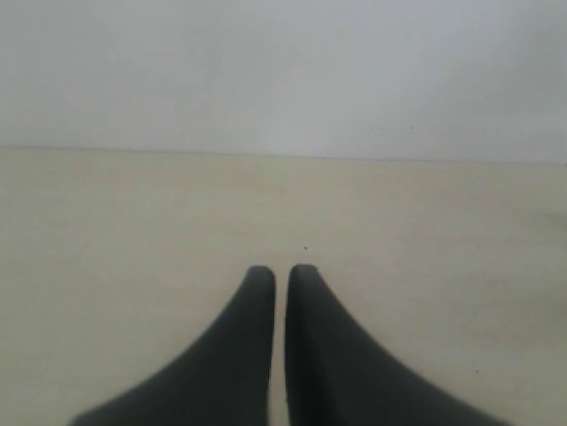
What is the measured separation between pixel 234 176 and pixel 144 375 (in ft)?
1.064

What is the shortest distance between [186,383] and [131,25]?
633mm

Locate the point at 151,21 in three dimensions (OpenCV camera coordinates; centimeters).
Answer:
(-16.3, -23.6, 61.8)

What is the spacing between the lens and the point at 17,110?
68.5cm

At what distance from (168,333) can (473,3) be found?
499mm

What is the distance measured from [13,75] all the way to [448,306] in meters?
0.601

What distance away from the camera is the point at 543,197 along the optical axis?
59.8cm

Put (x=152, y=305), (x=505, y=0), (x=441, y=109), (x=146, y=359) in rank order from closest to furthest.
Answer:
1. (x=146, y=359)
2. (x=152, y=305)
3. (x=505, y=0)
4. (x=441, y=109)

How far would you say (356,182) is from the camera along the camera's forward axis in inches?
24.76

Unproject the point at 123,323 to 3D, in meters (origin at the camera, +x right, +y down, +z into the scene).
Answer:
(-0.124, 0.085, 0.402)

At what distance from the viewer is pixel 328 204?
574 mm

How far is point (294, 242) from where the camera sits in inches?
19.85

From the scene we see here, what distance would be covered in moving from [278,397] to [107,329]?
0.364 metres

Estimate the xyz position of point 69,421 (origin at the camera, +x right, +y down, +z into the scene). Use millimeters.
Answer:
(-132, 128, 324)

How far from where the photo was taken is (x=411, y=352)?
14.82 inches

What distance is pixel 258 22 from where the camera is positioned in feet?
2.006

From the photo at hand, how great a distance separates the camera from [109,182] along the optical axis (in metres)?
0.623

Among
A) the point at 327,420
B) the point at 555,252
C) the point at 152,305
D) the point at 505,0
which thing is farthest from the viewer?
the point at 505,0

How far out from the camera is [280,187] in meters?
0.612

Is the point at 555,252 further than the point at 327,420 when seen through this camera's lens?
Yes

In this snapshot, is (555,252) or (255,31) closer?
(555,252)

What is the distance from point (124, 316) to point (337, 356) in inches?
14.30

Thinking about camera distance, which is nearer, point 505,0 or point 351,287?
point 351,287
